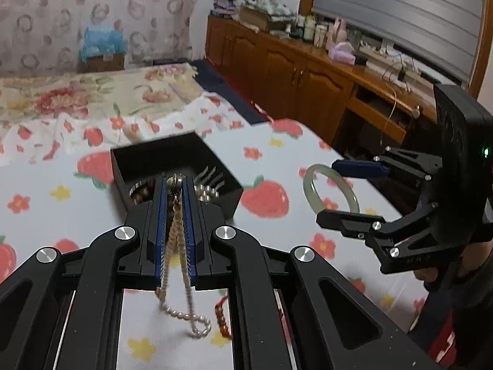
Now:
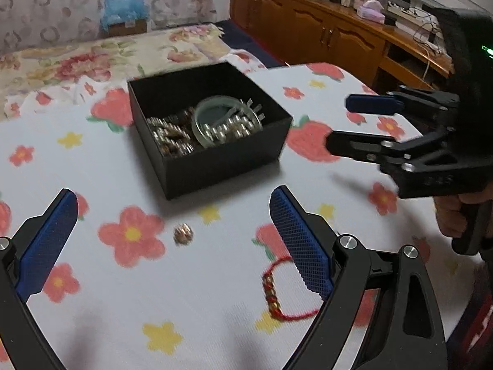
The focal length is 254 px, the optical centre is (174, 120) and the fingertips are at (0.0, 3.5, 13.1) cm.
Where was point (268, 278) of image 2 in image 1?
[219, 308]
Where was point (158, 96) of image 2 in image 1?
[134, 160]
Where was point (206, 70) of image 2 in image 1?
[177, 140]
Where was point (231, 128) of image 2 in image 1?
[195, 194]
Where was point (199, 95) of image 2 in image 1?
[170, 160]
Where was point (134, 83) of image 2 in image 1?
[116, 151]
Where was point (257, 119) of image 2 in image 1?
[217, 189]
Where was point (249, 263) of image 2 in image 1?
[205, 298]
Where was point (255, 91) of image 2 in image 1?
[218, 163]
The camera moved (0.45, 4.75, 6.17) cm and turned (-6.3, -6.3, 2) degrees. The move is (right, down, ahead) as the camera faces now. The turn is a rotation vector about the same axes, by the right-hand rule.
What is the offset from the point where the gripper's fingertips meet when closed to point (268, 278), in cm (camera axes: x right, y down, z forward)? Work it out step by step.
Match in image 1: (219, 308)
Lens distortion: too large to triangulate
Depth ≈ 15.7 cm
Right of the camera ≈ 7.1 cm
Down from the camera ≈ 12.0 cm
Offset = (right, down, depth) - fingertips = (7.1, 12.0, 15.7) - (0.0, 3.5, 13.1) = (7.1, 8.5, 2.6) cm
Is that point where the fingertips would close? no
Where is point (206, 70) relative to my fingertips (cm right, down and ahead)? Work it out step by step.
Match in image 1: (177, 140)
Lens distortion: small
Without the rotation = (177, 140) rotated by (6.3, 6.3, -2) degrees = (205, 111)
Shift in y = 111 - 70 = 41 px
Pixels from centre = 111 - 120 = -9 px
Depth = (focal length * move down - pixels from centre * move ahead) / shift = (254 * 4.75 - (-9) * 6.17) / 41 = (1206.5 - (-55.53)) / 41 = 1262.03 / 41 = 30.8 cm
Right of the camera = (x - centre x) * depth / focal length = (206 - 174) * 30.8 / 254 = 3.9 cm
Down from the camera = (y - centre y) * depth / focal length = (70 - 120) * 30.8 / 254 = -6.1 cm
Offset = (right, down, depth) - fingertips = (3.9, -6.1, 30.8) - (0.0, 3.5, 13.1) = (3.9, -9.6, 17.7) cm
Is that point where the fingertips would close? no
